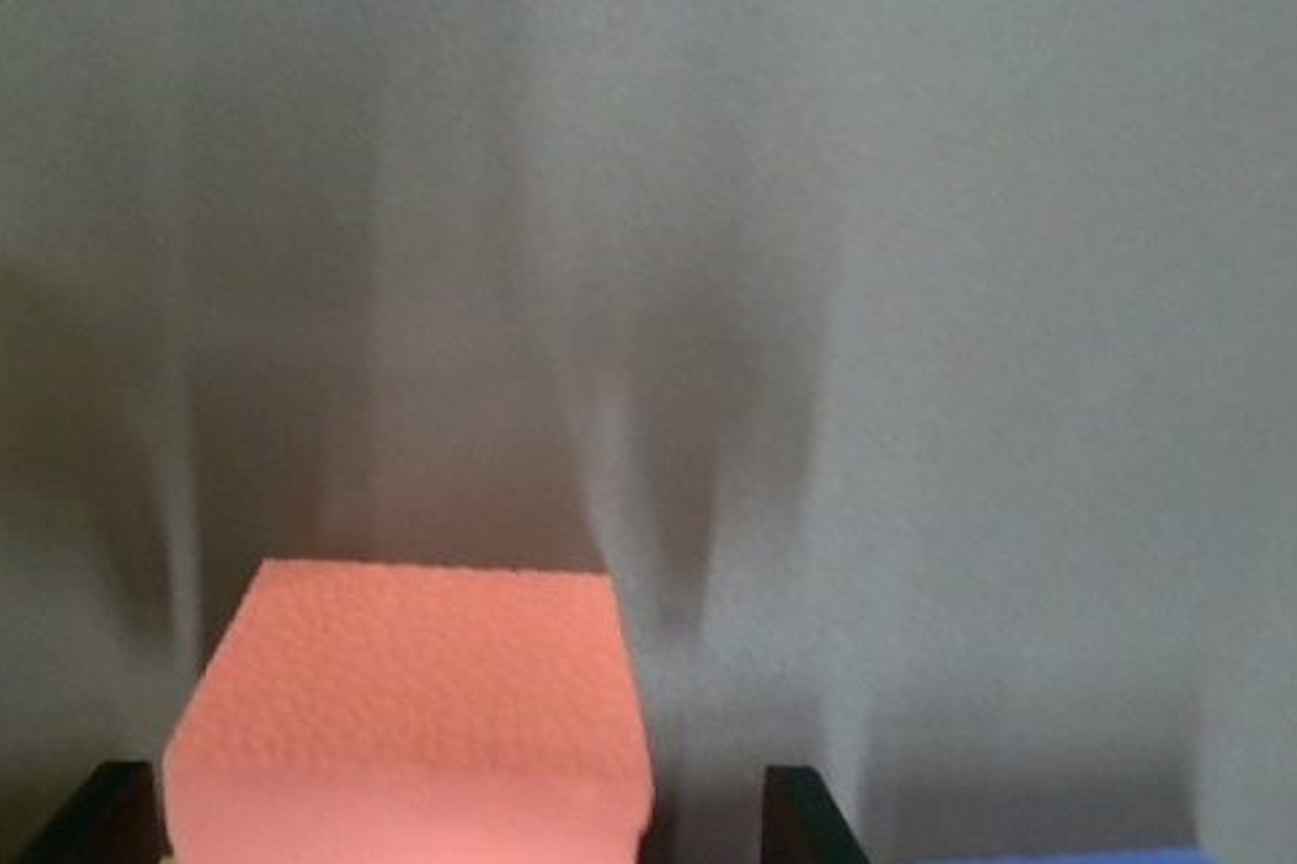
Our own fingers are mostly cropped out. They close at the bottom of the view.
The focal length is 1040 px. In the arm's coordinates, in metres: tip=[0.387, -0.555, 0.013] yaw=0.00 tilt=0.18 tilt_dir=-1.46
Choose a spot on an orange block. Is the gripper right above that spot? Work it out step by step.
Orange block: pixel (413, 771)
Where the gripper would land: (459, 826)
Gap right in the picture ≈ -0.003 m
Gap up in the picture ≈ 0.034 m
Picture right, in the arm's axes = (cos(yaw), sin(yaw)) = (cos(0.00), sin(0.00)) = (1.000, 0.000)
Picture up, in the arm's axes = (-sin(yaw), cos(yaw)) = (0.000, 1.000)
Move = gap right · picture right + gap up · picture up = -0.003 · (1.000, 0.000) + 0.034 · (0.000, 1.000) = (-0.003, 0.034) m
Goal = tip + move = (0.387, -0.555) + (-0.003, 0.034) = (0.384, -0.521) m
Length of the move = √((-0.003)² + 0.034²) = 0.034 m
Lined up (within 0.02 m)? 0.034 ≥ 0.02, so no
